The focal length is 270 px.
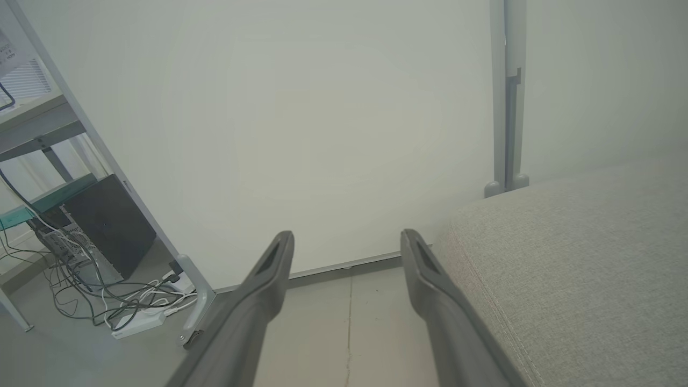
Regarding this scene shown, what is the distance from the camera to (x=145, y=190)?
726 millimetres

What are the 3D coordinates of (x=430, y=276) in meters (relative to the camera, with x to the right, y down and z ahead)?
(0.027, 0.019, 0.084)

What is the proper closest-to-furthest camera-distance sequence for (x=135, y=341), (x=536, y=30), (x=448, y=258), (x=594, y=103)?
(x=448, y=258), (x=536, y=30), (x=594, y=103), (x=135, y=341)

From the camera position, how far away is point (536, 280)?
0.278 m

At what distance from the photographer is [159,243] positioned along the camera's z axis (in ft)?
5.501

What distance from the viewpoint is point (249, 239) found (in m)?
0.808

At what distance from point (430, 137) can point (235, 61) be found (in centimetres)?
48.8

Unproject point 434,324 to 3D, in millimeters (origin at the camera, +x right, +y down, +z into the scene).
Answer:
(26, 32, 76)

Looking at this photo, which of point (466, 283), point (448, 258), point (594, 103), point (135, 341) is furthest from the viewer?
point (135, 341)

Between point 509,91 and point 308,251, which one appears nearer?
point 509,91

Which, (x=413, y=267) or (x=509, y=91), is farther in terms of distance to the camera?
(x=509, y=91)

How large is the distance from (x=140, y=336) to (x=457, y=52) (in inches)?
51.94

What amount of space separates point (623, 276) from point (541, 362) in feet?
0.391

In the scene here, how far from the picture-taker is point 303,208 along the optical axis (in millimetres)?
754

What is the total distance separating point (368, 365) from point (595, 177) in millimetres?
580

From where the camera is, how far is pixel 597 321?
0.219m

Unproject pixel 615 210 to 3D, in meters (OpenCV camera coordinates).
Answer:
(0.335, -0.007, 0.311)

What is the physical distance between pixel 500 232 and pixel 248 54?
605 millimetres

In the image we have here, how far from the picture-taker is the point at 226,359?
60 millimetres

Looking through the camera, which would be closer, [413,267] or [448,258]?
[413,267]

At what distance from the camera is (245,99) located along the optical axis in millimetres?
613

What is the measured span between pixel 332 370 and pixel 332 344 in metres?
0.069

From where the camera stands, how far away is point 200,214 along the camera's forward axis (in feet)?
2.503
